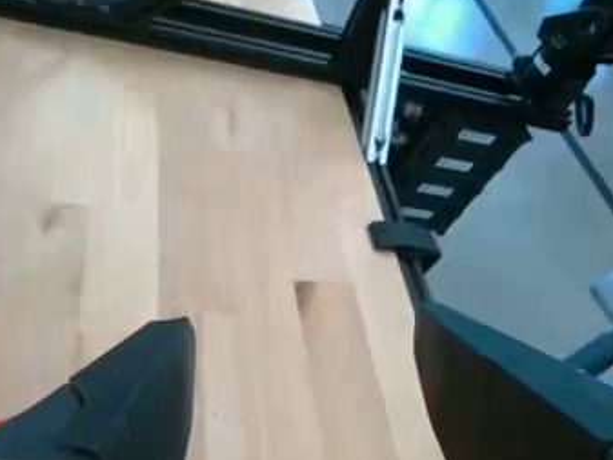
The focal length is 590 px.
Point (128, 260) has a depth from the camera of 37.0 cm.
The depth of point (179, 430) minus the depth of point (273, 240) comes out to -33.8 cm.
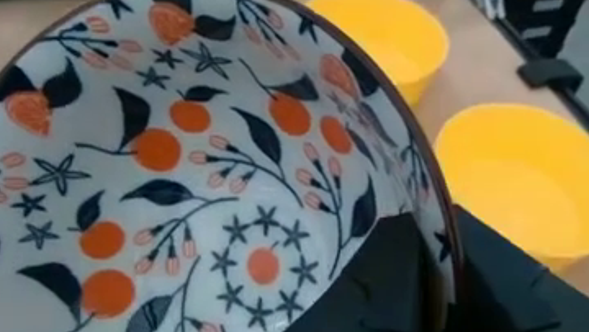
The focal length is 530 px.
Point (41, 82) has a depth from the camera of 14.1 cm.
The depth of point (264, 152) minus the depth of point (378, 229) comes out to 5.1 cm.
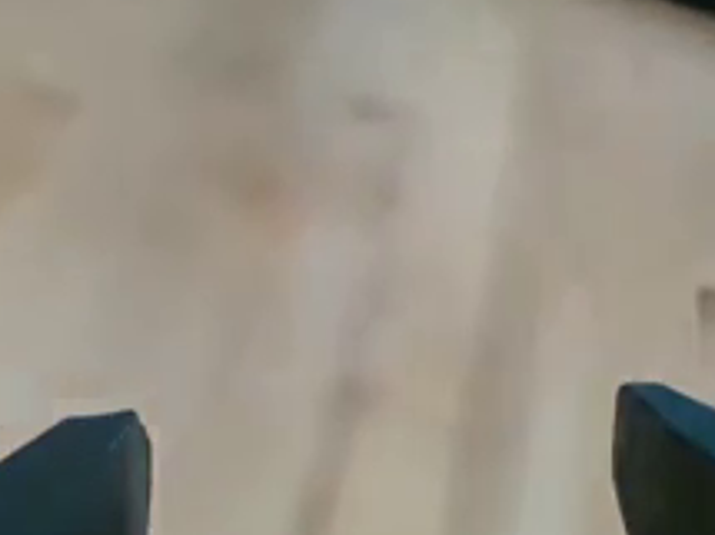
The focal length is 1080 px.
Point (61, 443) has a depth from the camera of 9.2 cm.
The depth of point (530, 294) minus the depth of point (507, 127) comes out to -7.9 cm.
